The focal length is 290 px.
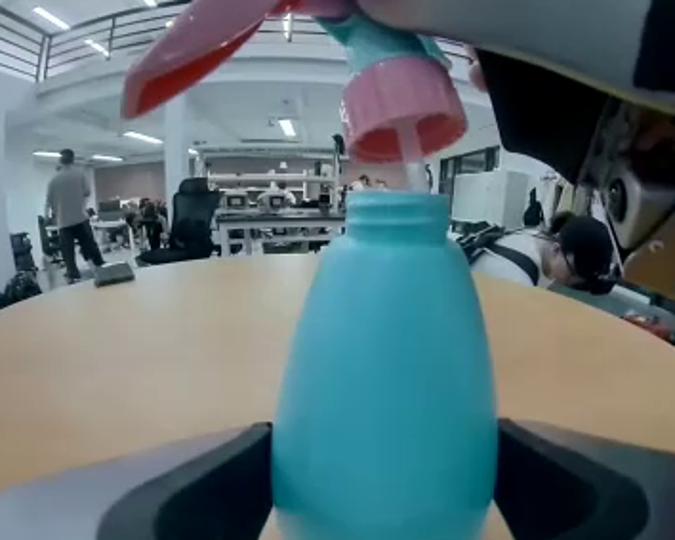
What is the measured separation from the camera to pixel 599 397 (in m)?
0.169

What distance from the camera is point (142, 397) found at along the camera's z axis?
7.58 inches

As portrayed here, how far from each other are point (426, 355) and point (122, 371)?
28.0 cm

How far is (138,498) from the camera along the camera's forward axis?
4.0 centimetres

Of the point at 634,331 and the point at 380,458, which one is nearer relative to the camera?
the point at 380,458

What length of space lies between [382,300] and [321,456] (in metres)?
0.041

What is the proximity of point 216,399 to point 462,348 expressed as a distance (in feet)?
0.647

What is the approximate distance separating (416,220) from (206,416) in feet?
0.635

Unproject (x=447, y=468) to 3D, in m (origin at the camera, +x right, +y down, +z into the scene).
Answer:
(0.025, 0.048, 0.056)

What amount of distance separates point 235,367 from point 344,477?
20.8 cm

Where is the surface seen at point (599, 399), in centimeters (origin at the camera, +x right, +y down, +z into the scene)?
(21.5, 10.7, 16.7)

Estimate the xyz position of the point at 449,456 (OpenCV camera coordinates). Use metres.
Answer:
(0.026, 0.045, 0.057)

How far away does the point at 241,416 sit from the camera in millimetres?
181

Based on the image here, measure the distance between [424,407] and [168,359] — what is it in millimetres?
268

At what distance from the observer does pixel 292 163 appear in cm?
473.5

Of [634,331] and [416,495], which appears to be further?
[634,331]

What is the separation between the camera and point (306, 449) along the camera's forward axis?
64 mm

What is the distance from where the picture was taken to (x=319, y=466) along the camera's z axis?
0.061m

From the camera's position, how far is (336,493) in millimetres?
59

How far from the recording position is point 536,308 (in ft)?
1.241
